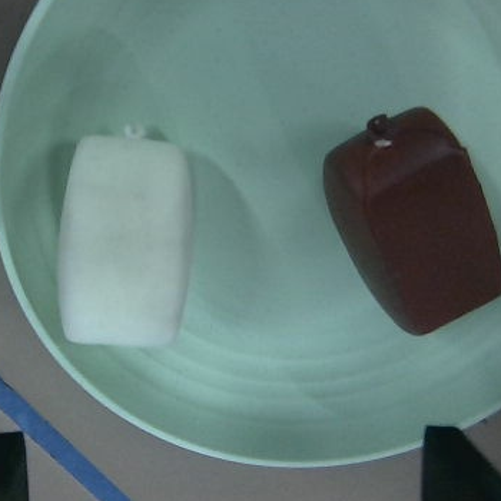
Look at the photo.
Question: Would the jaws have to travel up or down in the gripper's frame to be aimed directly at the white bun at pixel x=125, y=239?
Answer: Up

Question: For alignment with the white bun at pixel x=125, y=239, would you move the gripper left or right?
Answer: Left

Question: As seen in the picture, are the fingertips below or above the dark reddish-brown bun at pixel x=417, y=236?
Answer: Below

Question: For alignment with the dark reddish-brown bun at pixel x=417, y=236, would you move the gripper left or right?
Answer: Right

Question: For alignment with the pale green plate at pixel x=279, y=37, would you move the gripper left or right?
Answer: Right

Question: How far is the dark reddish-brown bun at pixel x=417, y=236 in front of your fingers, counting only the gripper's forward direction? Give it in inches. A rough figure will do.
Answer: 1in

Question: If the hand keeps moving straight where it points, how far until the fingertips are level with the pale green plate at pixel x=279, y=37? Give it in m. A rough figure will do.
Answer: 0.05m

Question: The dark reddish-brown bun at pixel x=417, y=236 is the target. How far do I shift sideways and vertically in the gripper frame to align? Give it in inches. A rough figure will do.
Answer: 2in right; 2in up

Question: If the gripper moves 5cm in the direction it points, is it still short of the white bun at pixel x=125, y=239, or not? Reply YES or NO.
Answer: NO

